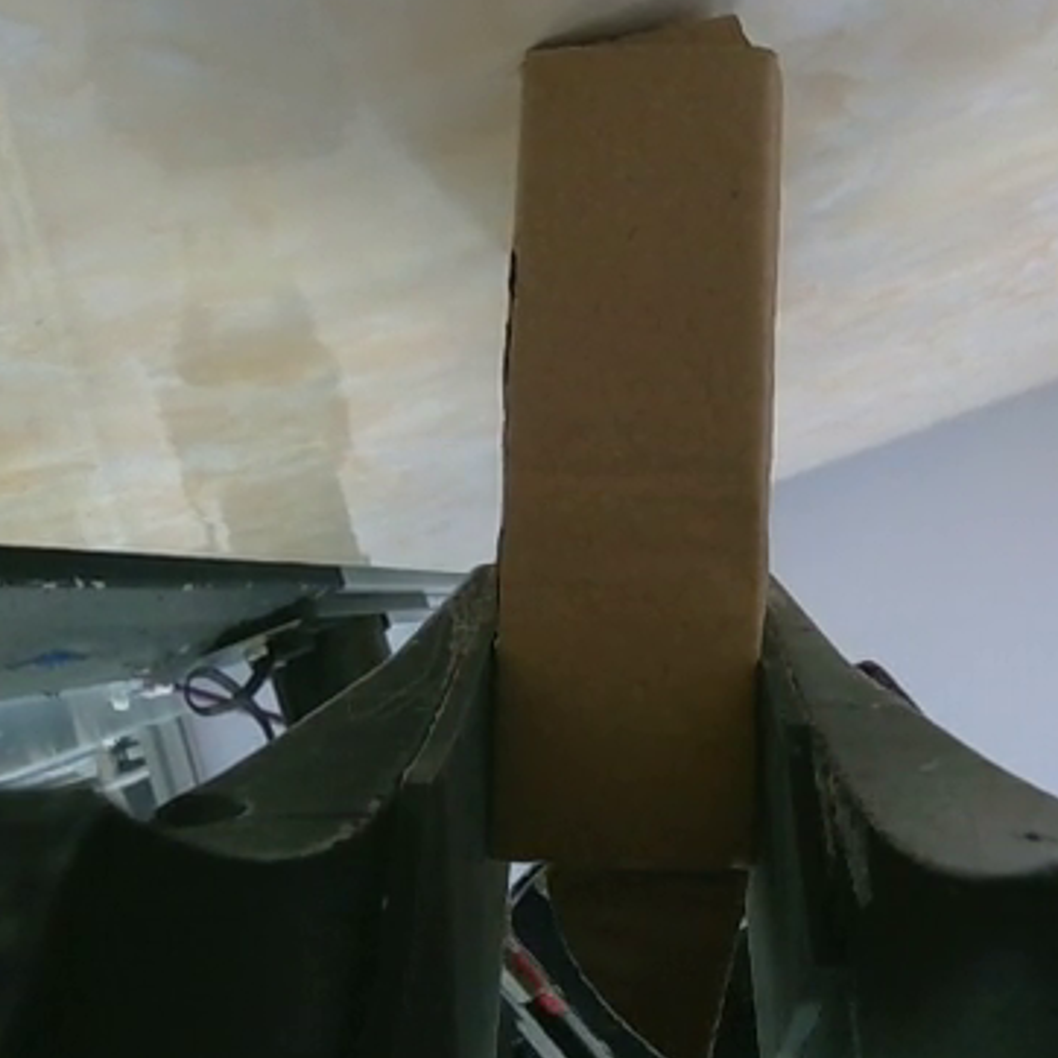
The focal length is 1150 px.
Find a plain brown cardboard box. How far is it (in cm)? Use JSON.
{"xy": [647, 203], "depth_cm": 11.4}
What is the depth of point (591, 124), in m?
0.12
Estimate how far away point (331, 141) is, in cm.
12.4
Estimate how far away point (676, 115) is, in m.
0.11
